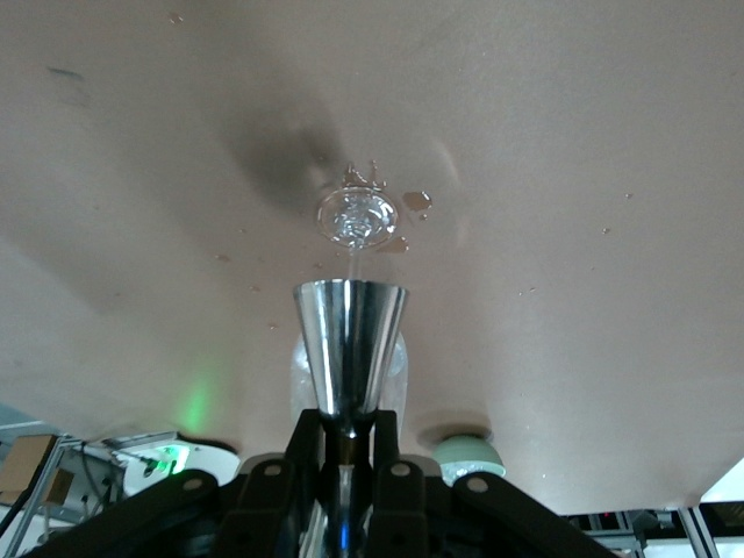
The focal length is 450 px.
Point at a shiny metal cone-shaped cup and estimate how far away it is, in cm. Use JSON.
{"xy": [350, 319], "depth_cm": 14.6}
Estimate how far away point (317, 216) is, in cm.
38.7
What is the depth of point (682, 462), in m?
0.899
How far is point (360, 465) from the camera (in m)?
0.146
